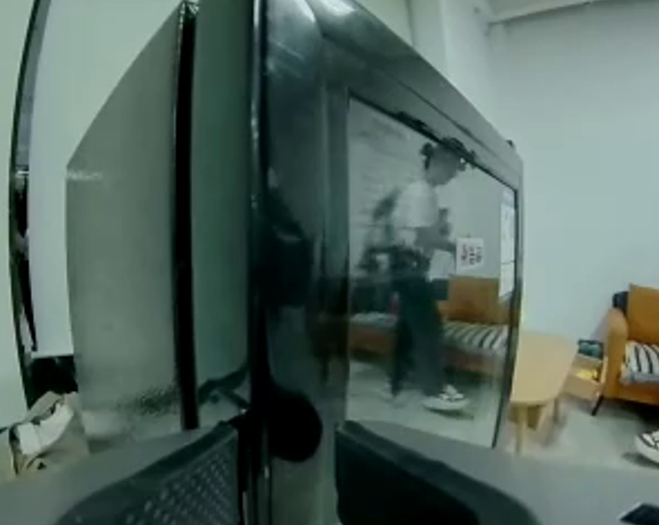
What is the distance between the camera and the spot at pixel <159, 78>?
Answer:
11.0 cm
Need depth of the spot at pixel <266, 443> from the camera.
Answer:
9.0 cm
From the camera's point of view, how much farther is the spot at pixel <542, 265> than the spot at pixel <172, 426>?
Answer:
220.3 cm
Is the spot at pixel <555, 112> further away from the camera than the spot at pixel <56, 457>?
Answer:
yes
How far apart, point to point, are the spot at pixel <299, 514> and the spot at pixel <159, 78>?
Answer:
16.8 cm
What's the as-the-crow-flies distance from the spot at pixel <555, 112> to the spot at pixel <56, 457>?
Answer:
313.4 cm
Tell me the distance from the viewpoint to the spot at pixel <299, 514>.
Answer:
9.7 cm
